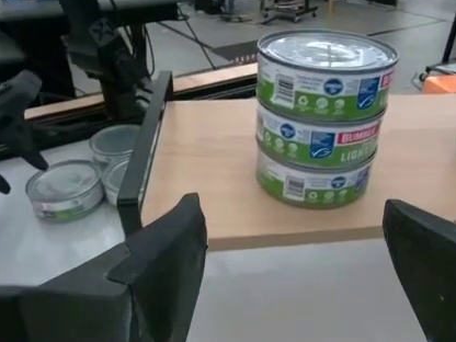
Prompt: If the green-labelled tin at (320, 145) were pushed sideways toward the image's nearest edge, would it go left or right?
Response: right

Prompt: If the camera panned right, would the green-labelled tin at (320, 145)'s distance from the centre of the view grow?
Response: no

